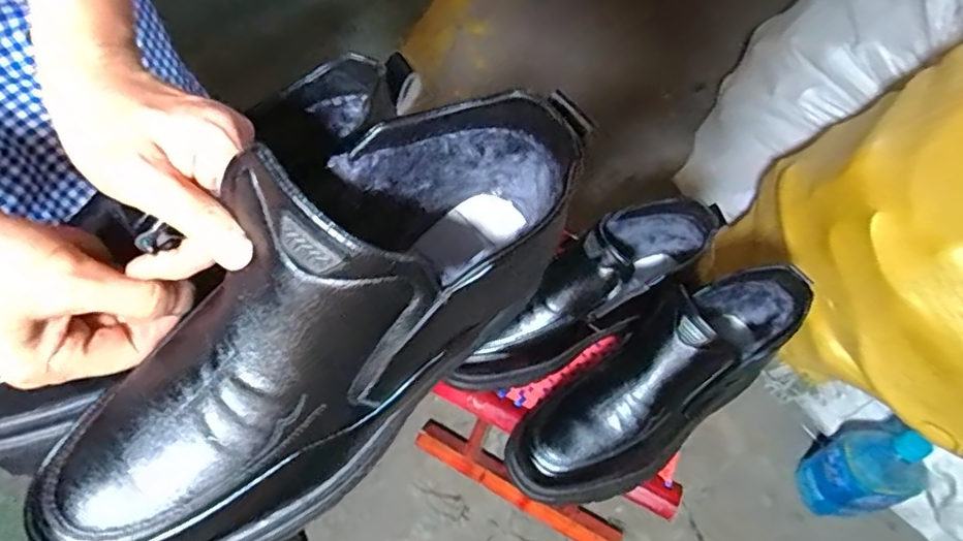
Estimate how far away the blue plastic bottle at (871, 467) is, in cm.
76.3
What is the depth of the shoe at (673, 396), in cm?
53.1
